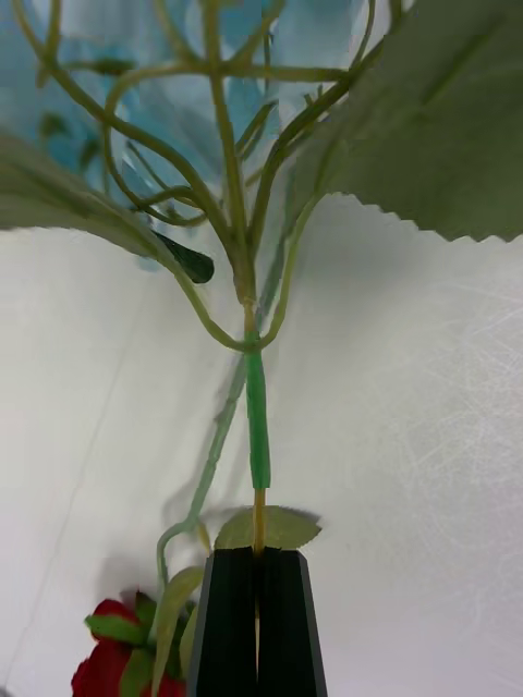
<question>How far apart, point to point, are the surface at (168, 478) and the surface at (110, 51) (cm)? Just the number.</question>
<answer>20</answer>
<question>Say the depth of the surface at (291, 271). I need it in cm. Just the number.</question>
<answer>18</answer>
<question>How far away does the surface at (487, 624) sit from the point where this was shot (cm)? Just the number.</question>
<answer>20</answer>
